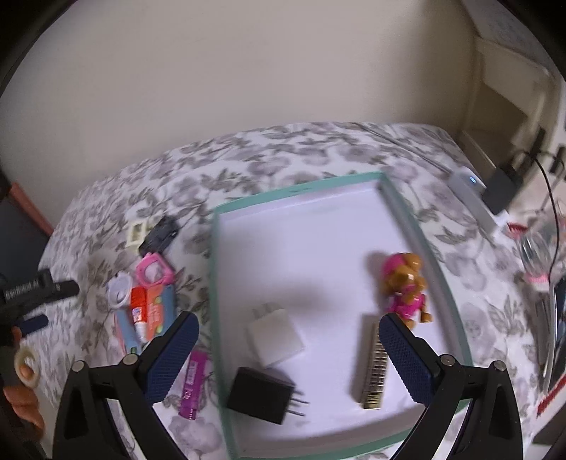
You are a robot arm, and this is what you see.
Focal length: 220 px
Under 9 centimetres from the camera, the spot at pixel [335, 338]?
no

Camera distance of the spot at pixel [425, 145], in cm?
Depth: 32.3 centimetres.

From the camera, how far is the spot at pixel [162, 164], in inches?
Close to 16.7 inches.

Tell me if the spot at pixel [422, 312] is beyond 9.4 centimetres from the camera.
yes

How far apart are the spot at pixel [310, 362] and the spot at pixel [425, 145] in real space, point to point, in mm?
About 415 millimetres.

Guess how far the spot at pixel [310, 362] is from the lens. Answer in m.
I'd say 0.178 metres.

